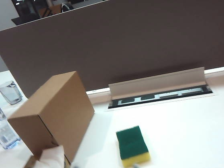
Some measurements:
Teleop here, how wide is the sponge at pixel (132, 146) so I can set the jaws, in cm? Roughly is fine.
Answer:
I'd put it at 7 centimetres.
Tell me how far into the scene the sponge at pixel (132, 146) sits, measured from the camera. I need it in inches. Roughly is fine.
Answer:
The camera is 18 inches from the sponge at pixel (132, 146).
